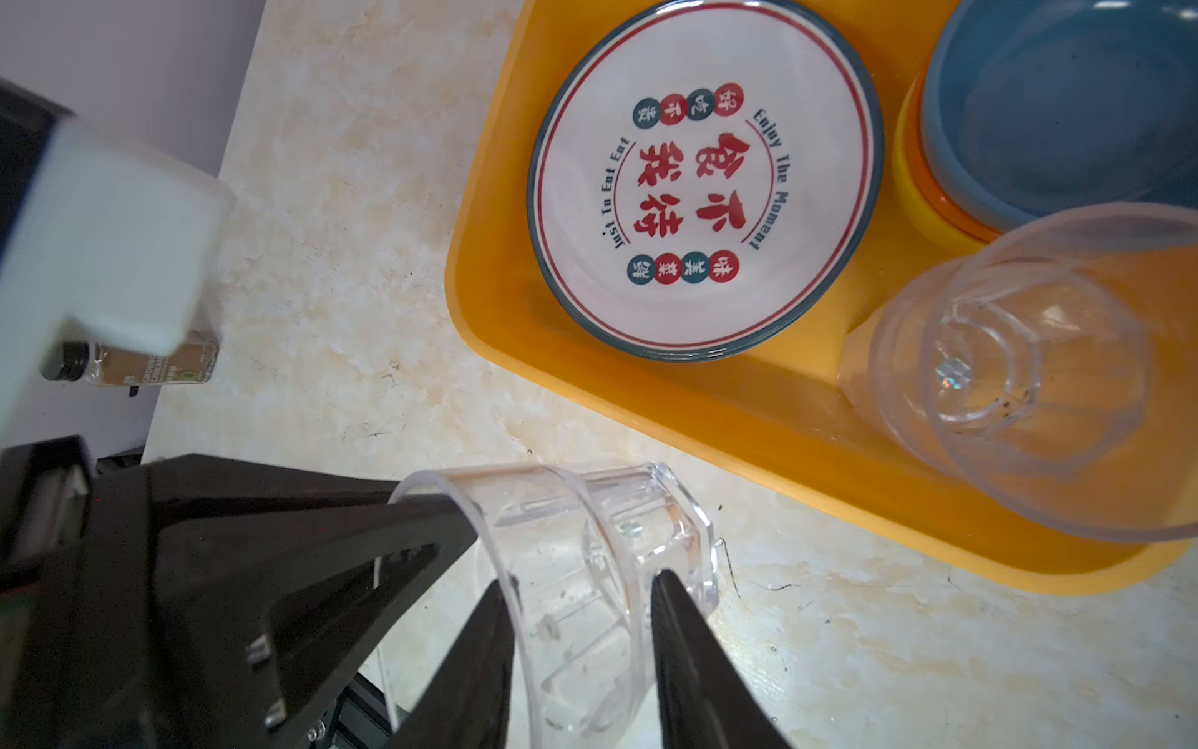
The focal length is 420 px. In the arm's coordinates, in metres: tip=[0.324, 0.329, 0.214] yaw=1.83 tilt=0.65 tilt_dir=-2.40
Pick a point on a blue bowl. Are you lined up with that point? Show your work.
Blue bowl: pixel (1058, 113)
Spot straight below the gripper: (677, 464)
Error right in the image ≈ 0.167 m
Error up in the image ≈ 0.150 m
Image right, in the arm's axes = (cos(yaw), sin(yaw)) = (cos(1.83), sin(1.83)) = (-0.256, 0.967)
Image up, in the arm's axes = (-sin(yaw), cos(yaw)) = (-0.967, -0.256)
Move = error right × image right + error up × image up = 0.167 × (-0.256, 0.967) + 0.150 × (-0.967, -0.256) = (-0.188, 0.123) m
New position = tip + move = (0.324, 0.329) + (-0.188, 0.123) = (0.136, 0.452) m
Distance to move = √((-0.188)² + 0.123²) = 0.225 m
Lined up (within 0.02 m)? 0.225 ≥ 0.02, so no
